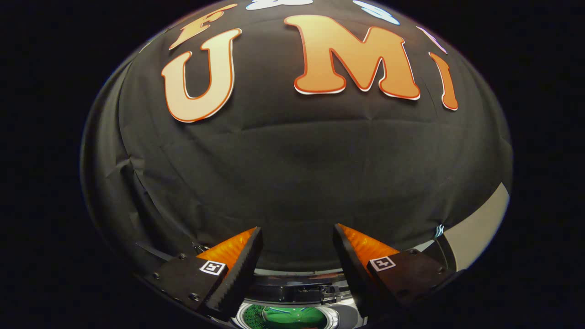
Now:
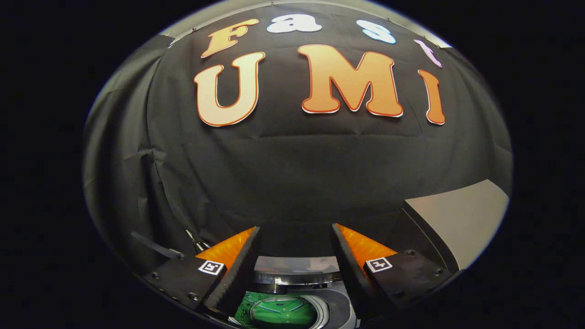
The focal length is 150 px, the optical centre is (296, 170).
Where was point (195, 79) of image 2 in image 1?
[163, 73]
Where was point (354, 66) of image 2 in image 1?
[360, 39]
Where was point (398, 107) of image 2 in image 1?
[415, 88]
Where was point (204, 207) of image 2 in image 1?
[197, 210]
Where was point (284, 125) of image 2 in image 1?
[272, 112]
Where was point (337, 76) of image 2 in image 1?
[340, 49]
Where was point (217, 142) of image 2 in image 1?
[194, 140]
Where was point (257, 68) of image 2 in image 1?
[231, 47]
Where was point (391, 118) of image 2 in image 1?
[407, 101]
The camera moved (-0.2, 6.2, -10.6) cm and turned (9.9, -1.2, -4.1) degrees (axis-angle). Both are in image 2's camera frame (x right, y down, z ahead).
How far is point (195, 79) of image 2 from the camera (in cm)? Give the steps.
In image 1: (163, 73)
Lens distortion: too large to triangulate
Depth ~ 41.7 cm
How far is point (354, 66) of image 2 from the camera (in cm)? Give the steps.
In image 1: (360, 39)
Lens distortion: too large to triangulate
Depth ~ 38.0 cm
